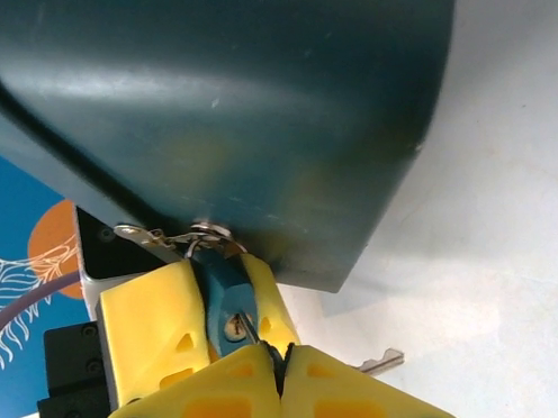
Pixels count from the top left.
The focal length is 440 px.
The distance from the camera to the spot at column 334, row 234 is 102 millimetres.
Ranking the spot at column 131, row 191 and the spot at column 492, row 273 by depth, the farther comes out as the spot at column 492, row 273.
Comparing how far the spot at column 407, row 373 and the spot at column 179, row 348 are from the camera, the nearer is the spot at column 179, row 348.
Of the spot at column 475, row 308 and the spot at column 270, row 281, the more remote from the camera is the spot at column 475, row 308.
The straight-line distance between the spot at column 475, row 308 and the spot at column 179, row 348 is 145 millimetres.
